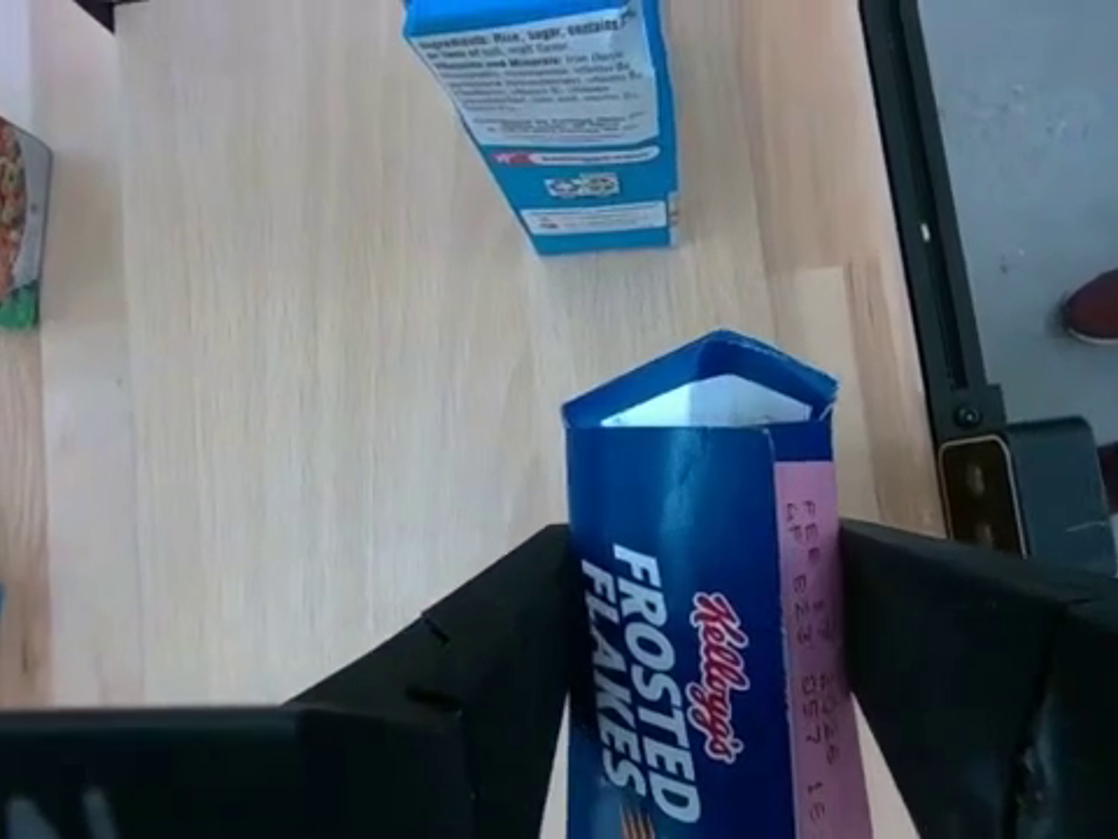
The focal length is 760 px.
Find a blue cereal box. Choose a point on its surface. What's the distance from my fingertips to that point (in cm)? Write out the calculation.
Where the fingertips would meet: at (696, 558), depth ≈ 11.0 cm
Blue cereal box: at (716, 725), depth ≈ 9.0 cm
Forward = object depth − fingertip depth = 9.0 − 11.0 = -2.0 cm
Right of the fingertips ≈ 0.1 cm
Down from the fingertips ≈ 1.7 cm
Total distance = √(forward² + right² + down²) = √((-2.0)² + 0.1² + 1.7²) = 2.6 cm
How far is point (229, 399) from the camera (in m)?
0.23
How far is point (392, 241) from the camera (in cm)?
23.7
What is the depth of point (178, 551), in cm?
22.8
